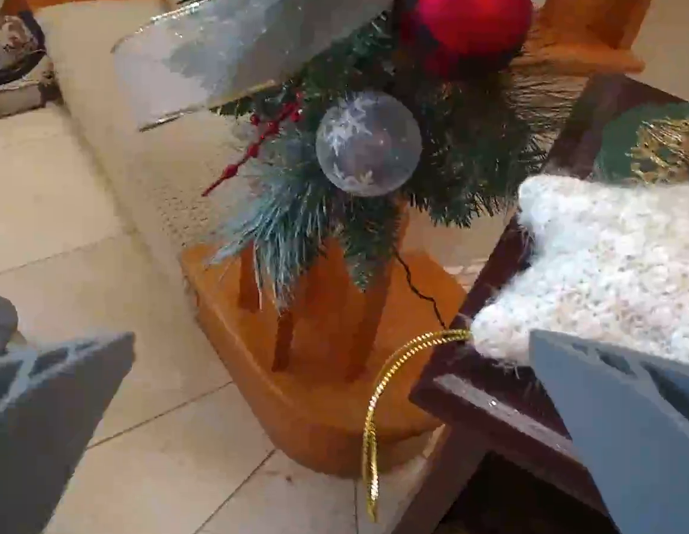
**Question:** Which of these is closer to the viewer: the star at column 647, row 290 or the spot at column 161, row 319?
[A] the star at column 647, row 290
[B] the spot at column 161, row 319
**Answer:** [A] the star at column 647, row 290

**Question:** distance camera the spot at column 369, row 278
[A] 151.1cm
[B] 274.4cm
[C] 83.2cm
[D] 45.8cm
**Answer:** [D] 45.8cm

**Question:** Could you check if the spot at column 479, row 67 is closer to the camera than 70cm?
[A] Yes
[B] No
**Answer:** [A] Yes

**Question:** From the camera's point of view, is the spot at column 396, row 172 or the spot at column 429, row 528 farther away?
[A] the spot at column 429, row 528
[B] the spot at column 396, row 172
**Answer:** [B] the spot at column 396, row 172

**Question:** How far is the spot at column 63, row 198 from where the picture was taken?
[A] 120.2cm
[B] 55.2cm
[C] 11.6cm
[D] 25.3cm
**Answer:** [A] 120.2cm

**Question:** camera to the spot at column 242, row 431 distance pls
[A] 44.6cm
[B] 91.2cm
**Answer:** [B] 91.2cm

